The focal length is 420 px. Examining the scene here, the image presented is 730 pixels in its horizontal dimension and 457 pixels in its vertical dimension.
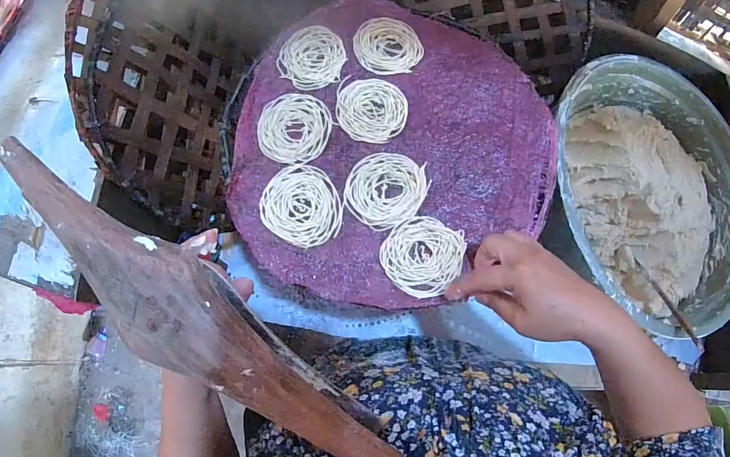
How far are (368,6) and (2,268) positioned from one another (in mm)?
547

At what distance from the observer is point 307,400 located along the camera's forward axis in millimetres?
217

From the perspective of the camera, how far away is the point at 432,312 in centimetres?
58.4

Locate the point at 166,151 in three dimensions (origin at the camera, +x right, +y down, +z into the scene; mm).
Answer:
(-223, -87, 432)

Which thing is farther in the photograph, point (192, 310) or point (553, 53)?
point (553, 53)

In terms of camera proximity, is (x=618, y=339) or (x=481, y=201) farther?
(x=481, y=201)

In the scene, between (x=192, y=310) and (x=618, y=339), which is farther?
(x=618, y=339)

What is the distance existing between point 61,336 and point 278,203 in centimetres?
123.1

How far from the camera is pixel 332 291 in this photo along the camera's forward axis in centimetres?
39.1

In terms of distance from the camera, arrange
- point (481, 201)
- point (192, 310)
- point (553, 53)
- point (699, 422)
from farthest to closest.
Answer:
1. point (553, 53)
2. point (481, 201)
3. point (699, 422)
4. point (192, 310)

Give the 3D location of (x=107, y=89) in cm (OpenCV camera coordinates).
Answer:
(-27.0, -14.6, 36.7)

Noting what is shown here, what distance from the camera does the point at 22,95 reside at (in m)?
0.416

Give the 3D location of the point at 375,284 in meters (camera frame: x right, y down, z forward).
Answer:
(0.009, 0.052, 0.394)

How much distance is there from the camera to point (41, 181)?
0.201 m

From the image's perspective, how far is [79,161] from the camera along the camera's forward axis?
0.390 metres

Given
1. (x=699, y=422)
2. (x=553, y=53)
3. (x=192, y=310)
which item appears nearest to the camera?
(x=192, y=310)

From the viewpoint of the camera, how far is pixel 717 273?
50.4cm

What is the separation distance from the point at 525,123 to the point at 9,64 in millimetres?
724

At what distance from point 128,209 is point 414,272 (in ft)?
0.991

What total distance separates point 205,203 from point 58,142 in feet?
0.672

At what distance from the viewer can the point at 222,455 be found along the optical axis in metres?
0.344

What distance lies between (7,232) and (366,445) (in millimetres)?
466

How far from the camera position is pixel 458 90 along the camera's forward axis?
44.6 cm
